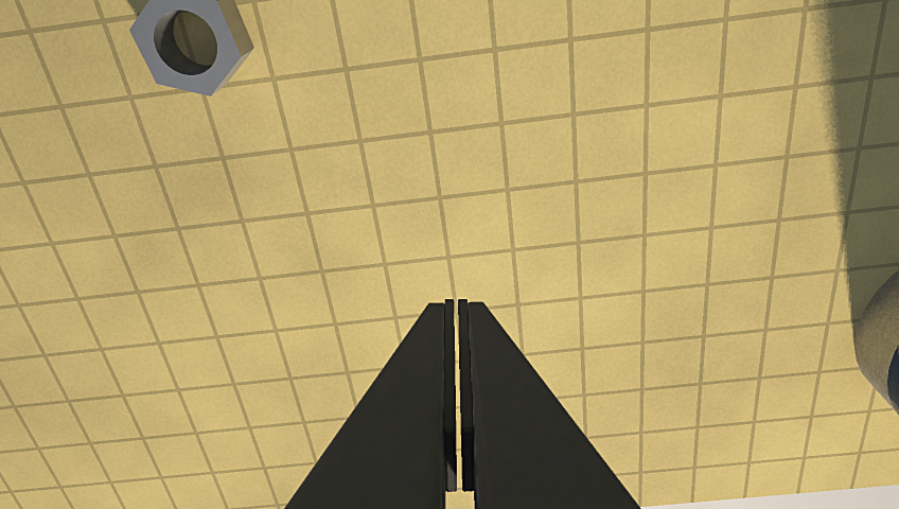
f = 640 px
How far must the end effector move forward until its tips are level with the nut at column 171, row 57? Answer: 4.1 cm
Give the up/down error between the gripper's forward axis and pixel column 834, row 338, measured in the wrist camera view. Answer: 3.6 cm down
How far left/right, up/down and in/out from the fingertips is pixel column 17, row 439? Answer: 13.1 cm left; 7.3 cm down; 4.7 cm forward
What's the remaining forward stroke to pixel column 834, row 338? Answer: 4.6 cm
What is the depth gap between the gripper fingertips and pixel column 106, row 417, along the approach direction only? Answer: 4.6 cm
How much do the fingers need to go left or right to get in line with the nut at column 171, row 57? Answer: 6.0 cm left
